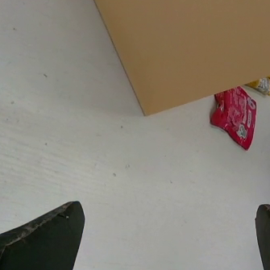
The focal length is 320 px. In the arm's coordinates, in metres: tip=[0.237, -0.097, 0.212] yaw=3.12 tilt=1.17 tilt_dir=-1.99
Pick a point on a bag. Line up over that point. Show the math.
Bag: at (250, 35)
Going straight down, the gripper lands at: (30, 212)
Error right in the image ~ 0.103 m
Error up in the image ~ 0.141 m
Image right, in the arm's axes = (cos(yaw), sin(yaw)) = (cos(3.12), sin(3.12)) = (-1.000, 0.022)
Image up, in the arm's axes = (-sin(yaw), cos(yaw)) = (-0.022, -1.000)
Move = error right * image right + error up * image up = 0.103 * (-1.000, 0.022) + 0.141 * (-0.022, -1.000) = (-0.106, -0.139) m
New position = tip + move = (0.237, -0.097) + (-0.106, -0.139) = (0.131, -0.236) m
Distance to move = sqrt((-0.106)**2 + (-0.139)**2) = 0.175 m
Lined up before the move (within 0.02 m)? 0.175 >= 0.02, so no
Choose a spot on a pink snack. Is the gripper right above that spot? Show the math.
Pink snack: at (234, 117)
Going straight down, the gripper lands at: (30, 212)
Error right in the image ~ 0.271 m
Error up in the image ~ 0.143 m
Image right, in the arm's axes = (cos(yaw), sin(yaw)) = (cos(3.12), sin(3.12)) = (-1.000, 0.022)
Image up, in the arm's axes = (-sin(yaw), cos(yaw)) = (-0.022, -1.000)
Move = error right * image right + error up * image up = 0.271 * (-1.000, 0.022) + 0.143 * (-0.022, -1.000) = (-0.274, -0.137) m
New position = tip + move = (0.237, -0.097) + (-0.274, -0.137) = (-0.037, -0.234) m
Distance to move = sqrt((-0.274)**2 + (-0.137)**2) = 0.306 m
Lined up (within 0.02 m)? 0.306 >= 0.02, so no
